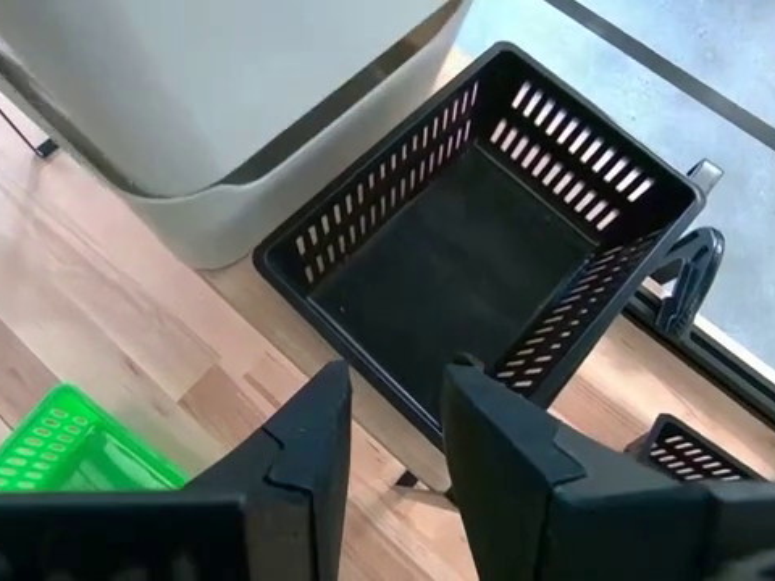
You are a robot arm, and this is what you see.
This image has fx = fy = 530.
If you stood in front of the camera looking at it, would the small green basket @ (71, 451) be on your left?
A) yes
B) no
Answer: B
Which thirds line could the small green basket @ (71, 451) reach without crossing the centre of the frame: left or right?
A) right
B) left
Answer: B
